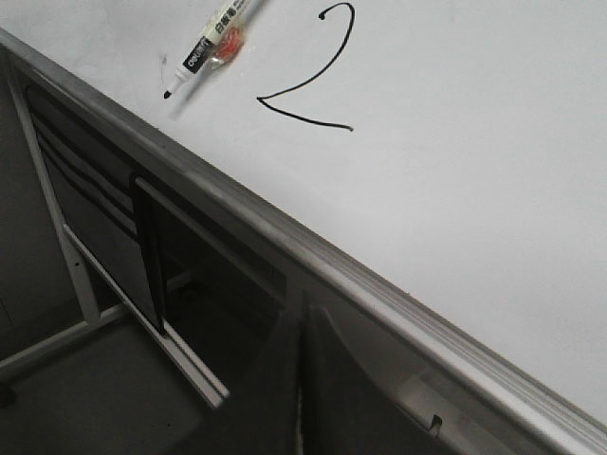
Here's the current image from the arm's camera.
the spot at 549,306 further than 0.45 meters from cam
No
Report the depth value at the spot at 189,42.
It's 0.409 meters away.
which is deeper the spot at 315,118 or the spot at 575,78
The spot at 315,118, it's more distant.
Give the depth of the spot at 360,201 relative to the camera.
I'd say 0.272 meters.
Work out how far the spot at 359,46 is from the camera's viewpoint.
I'd say 0.305 meters.
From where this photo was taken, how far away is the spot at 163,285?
It's about 0.677 meters away.
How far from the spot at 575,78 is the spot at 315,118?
approx 0.149 meters
